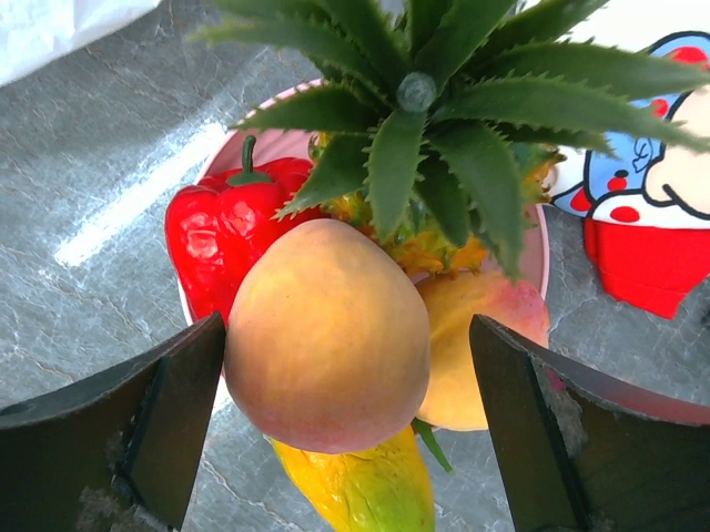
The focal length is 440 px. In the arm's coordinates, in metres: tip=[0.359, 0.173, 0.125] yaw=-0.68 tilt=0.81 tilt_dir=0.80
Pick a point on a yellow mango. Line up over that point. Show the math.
Yellow mango: pixel (373, 490)
Where the gripper would land: (347, 327)
Offset right in the image ~ 0.013 m
Offset up in the image ~ -0.075 m
Image right, in the arm's axes = (cos(yaw), sin(yaw)) = (cos(-0.68), sin(-0.68)) = (0.778, -0.629)
Image up, in the arm's axes = (-sin(yaw), cos(yaw)) = (0.629, 0.778)
Move = offset right * image right + offset up * image up = 0.013 * (0.778, -0.629) + (-0.075) * (0.629, 0.778) = (-0.037, -0.067) m
Goal = tip + move = (0.359, 0.173) + (-0.037, -0.067) = (0.322, 0.106) m
Distance to move = sqrt((-0.037)**2 + (-0.067)**2) = 0.077 m
Lined up already (within 0.02 m)? 0.077 >= 0.02, so no
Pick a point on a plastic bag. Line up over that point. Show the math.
Plastic bag: pixel (40, 30)
Where the gripper would land: (347, 327)
Offset right in the image ~ -0.113 m
Offset up in the image ~ 0.111 m
Image right, in the arm's axes = (cos(yaw), sin(yaw)) = (cos(-0.68), sin(-0.68)) = (0.778, -0.629)
Image up, in the arm's axes = (-sin(yaw), cos(yaw)) = (0.629, 0.778)
Move = offset right * image right + offset up * image up = -0.113 * (0.778, -0.629) + 0.111 * (0.629, 0.778) = (-0.018, 0.157) m
Goal = tip + move = (0.359, 0.173) + (-0.018, 0.157) = (0.341, 0.330) m
Distance to move = sqrt((-0.018)**2 + 0.157**2) = 0.158 m
Lined up already (within 0.02 m)? 0.158 >= 0.02, so no
